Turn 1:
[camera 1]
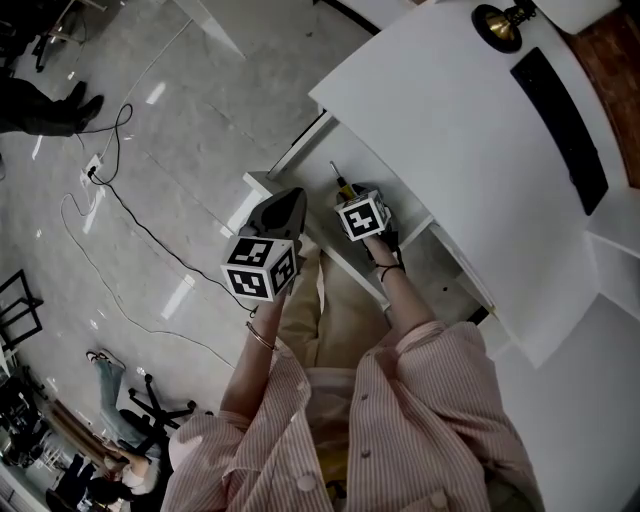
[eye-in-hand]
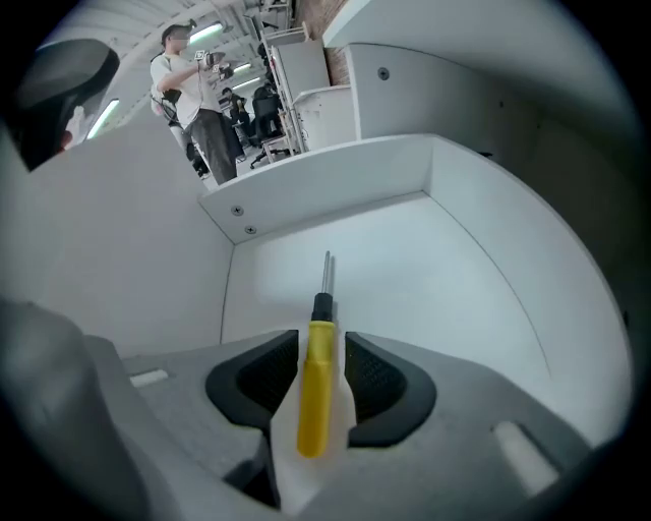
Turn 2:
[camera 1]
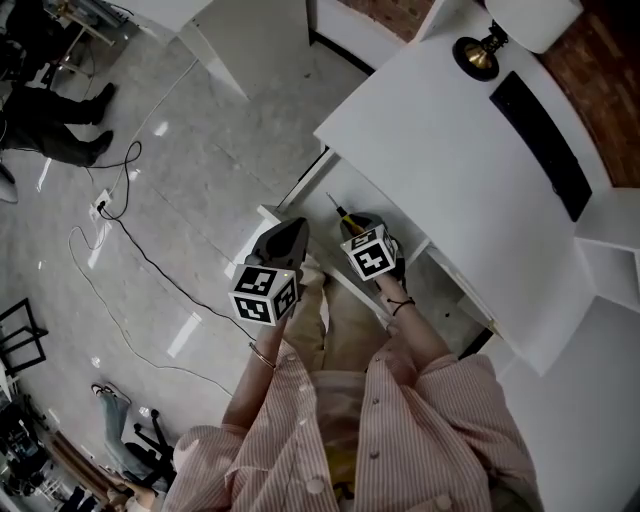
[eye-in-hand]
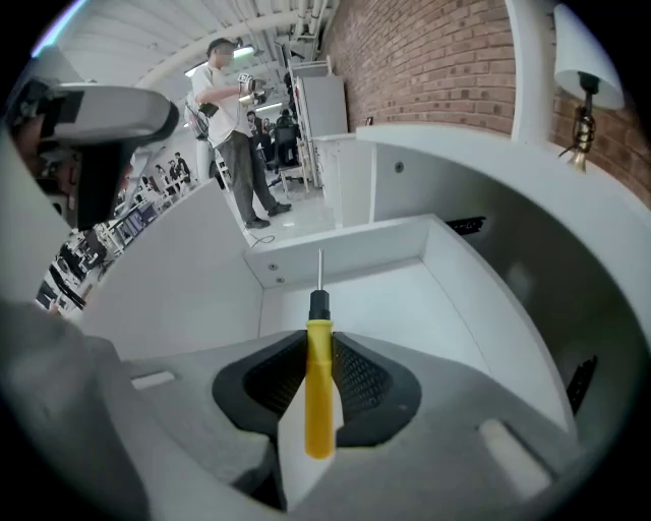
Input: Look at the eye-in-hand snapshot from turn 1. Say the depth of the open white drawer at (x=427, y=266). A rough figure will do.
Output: ~136 mm
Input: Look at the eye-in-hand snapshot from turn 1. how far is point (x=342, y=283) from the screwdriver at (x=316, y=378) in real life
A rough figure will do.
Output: ~84 mm
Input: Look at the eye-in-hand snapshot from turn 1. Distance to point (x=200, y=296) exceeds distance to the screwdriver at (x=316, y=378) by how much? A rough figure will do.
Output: ~32 mm
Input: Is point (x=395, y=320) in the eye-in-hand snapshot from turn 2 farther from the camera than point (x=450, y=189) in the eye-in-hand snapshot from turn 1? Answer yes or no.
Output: Yes
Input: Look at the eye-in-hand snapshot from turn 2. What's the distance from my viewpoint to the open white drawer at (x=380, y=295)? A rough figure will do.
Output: ~222 mm
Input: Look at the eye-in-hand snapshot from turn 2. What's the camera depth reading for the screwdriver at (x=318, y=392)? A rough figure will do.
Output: ~90 mm
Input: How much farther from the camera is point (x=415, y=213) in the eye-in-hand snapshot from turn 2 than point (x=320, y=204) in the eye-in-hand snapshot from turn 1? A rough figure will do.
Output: 39 mm
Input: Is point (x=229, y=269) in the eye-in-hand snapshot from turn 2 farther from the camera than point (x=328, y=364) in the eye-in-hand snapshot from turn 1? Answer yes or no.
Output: Yes
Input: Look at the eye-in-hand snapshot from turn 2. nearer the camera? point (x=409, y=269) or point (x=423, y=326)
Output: Point (x=423, y=326)
